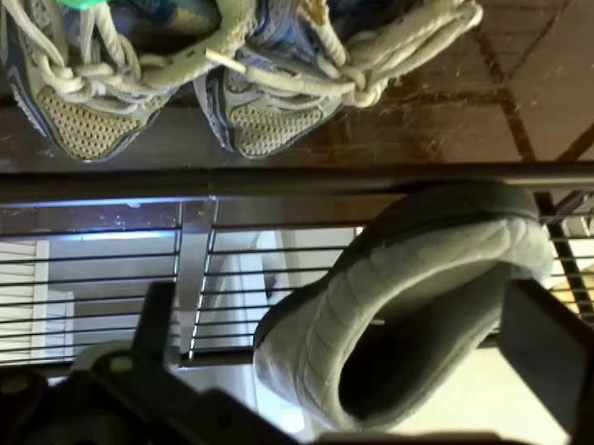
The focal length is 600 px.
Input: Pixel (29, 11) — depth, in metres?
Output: 0.220 m
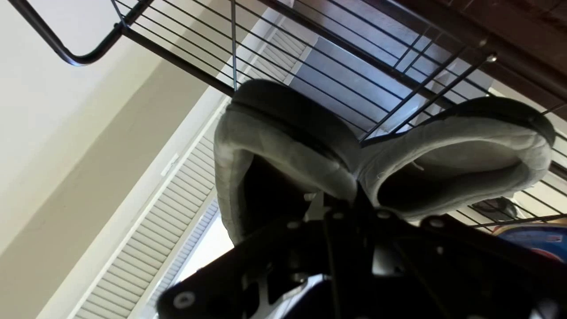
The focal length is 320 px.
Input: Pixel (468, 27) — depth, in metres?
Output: 0.213 m
